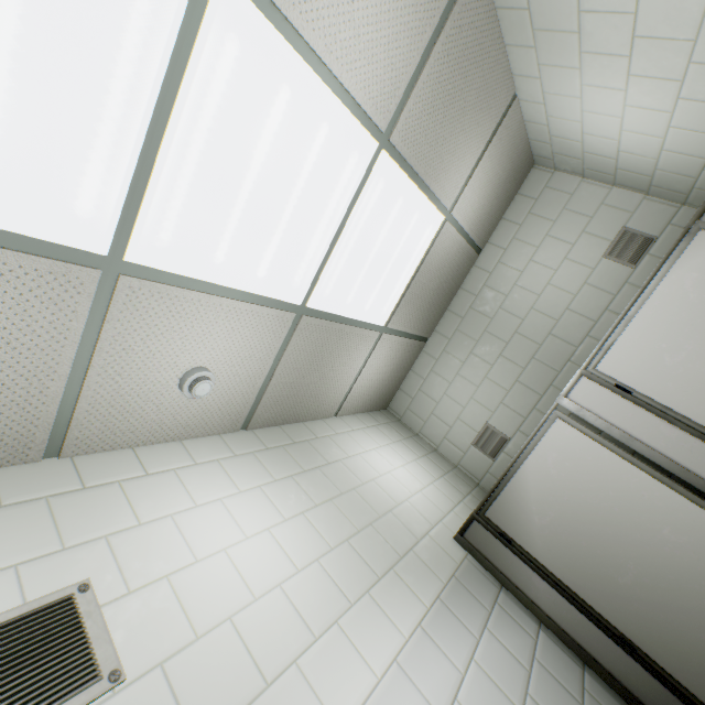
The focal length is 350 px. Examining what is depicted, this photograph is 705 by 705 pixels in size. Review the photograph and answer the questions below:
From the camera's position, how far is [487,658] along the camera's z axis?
1671 millimetres

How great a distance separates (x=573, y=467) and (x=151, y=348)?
218 cm

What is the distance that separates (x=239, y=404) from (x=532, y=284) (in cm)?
274

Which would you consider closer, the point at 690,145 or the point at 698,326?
the point at 698,326

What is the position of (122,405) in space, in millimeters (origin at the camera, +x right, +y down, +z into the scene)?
(-1037, 241, 1592)

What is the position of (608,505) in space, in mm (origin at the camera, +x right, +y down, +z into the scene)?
(1303, 776, 1794)

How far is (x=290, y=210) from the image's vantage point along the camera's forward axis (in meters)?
1.66

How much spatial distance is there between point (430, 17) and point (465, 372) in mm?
2687

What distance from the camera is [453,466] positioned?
136 inches

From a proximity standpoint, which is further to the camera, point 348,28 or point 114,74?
point 348,28

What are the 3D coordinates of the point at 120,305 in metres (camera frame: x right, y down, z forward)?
(-0.89, -0.18, 1.35)

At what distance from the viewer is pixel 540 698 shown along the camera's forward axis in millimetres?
1614

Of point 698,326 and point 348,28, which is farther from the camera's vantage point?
point 698,326

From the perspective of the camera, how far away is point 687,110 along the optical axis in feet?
6.15

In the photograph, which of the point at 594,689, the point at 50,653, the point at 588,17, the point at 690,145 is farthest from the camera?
the point at 690,145

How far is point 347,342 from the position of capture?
2.63 metres

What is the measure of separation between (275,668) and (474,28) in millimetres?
3012

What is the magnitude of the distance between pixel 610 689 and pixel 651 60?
3.22 metres

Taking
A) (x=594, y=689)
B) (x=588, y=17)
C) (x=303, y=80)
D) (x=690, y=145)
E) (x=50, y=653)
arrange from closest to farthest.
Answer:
(x=50, y=653) < (x=303, y=80) < (x=588, y=17) < (x=594, y=689) < (x=690, y=145)

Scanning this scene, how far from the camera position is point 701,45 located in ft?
5.02

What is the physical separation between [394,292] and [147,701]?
2.44 meters

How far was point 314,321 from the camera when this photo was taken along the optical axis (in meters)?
2.23

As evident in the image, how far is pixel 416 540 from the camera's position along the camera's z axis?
2.19 m
